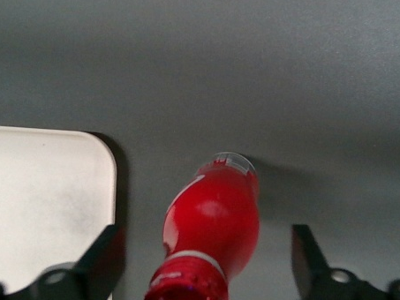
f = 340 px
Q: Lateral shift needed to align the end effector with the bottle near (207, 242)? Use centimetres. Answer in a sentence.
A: For the fingers to line up with the bottle near (207, 242), the hand should shift 0.3 cm right.
